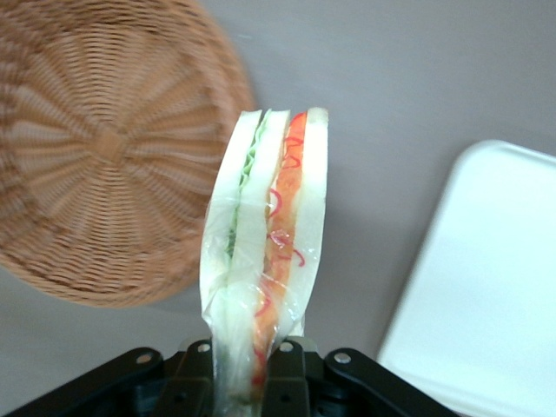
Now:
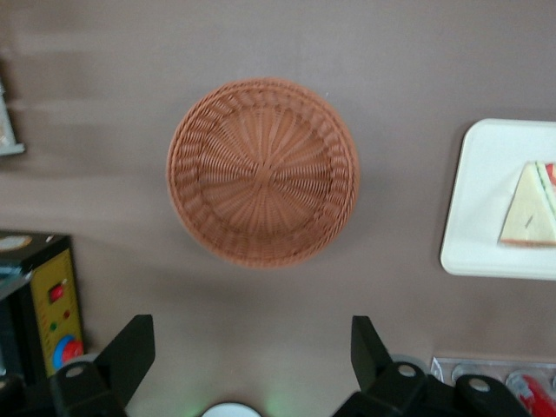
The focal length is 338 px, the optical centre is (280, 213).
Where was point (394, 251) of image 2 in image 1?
[303, 326]
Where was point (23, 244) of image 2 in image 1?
out of view
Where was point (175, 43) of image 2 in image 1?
out of view
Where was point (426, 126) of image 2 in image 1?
[392, 130]
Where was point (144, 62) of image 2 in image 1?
out of view
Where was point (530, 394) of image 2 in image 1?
out of view
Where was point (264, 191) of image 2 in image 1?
[108, 172]
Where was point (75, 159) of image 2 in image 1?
out of view
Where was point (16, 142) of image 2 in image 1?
out of view
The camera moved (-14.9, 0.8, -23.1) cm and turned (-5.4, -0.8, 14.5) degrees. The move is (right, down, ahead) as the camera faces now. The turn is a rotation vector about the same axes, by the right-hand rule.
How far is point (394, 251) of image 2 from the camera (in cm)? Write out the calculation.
Match in image 1: (303, 326)
Lens distortion: small
Corrected for the turn = (303, 326) rotated by (5.4, 0.8, -14.5) degrees = (330, 282)
Parallax in x = 330 - 394 = -64 px
Pixels from centre = 330 - 280 = 50 px
Depth = (focal length * move right - pixels from centre * move ahead) / parallax = (338 * (-14.9) - 50 * (-23.1)) / (-64) = (-5036.2 - (-1155)) / (-64) = -3881.2 / (-64) = 60.6 cm
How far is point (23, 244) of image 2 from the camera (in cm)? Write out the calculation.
Match in image 1: out of view, so can't triangulate
Estimated depth ~ 55.1 cm
